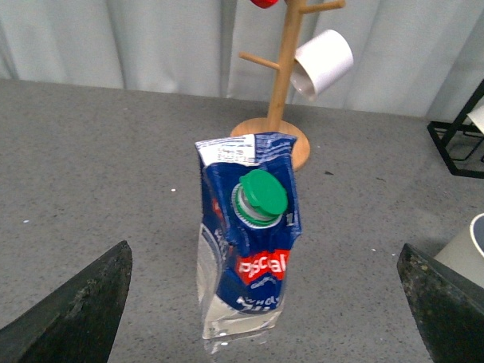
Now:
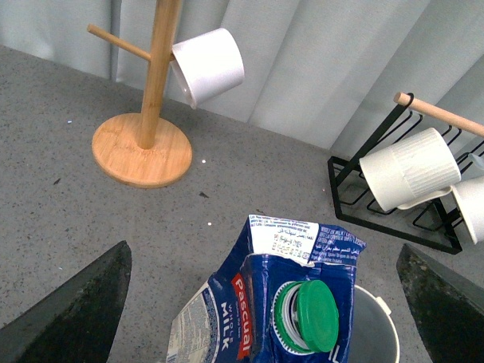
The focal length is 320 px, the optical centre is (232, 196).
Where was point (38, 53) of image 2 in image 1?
[166, 90]
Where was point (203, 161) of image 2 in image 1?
[318, 146]
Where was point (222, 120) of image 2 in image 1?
[321, 110]
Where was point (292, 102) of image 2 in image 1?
[383, 80]
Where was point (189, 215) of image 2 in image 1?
[322, 190]
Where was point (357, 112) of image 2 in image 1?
[449, 74]
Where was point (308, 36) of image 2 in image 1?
[394, 17]
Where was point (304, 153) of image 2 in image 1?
[402, 125]
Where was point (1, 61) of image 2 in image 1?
[144, 102]
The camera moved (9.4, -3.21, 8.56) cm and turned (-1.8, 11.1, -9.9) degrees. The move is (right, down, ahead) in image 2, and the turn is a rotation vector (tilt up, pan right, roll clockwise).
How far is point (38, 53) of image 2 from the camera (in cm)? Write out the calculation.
In image 1: (166, 90)
Lens distortion: small
Without the rotation = (166, 90) rotated by (1.8, -11.1, 9.9) degrees = (119, 56)
Disparity in x = 119 − 38 = 81 px
Pixels from centre = 119 − 232 = -113 px
Depth = (focal length × move right − pixels from centre × move ahead) / disparity = (320 × 9.4 − (-113) × 8.56) / 81 = (3008 − (-967.28)) / 81 = 3975.28 / 81 = 49.1 cm
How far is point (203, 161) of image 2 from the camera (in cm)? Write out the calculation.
In image 1: (318, 146)
Lens distortion: small
Without the rotation = (318, 146) rotated by (1.8, -11.1, 9.9) degrees = (262, 147)
Disparity in x = 262 − 203 = 59 px
Pixels from centre = 262 − 232 = 30 px
Depth = (focal length × move right − pixels from centre × move ahead) / disparity = (320 × 9.4 − 30 × 8.56) / 59 = (3008 − 256.8) / 59 = 2751.2 / 59 = 46.6 cm
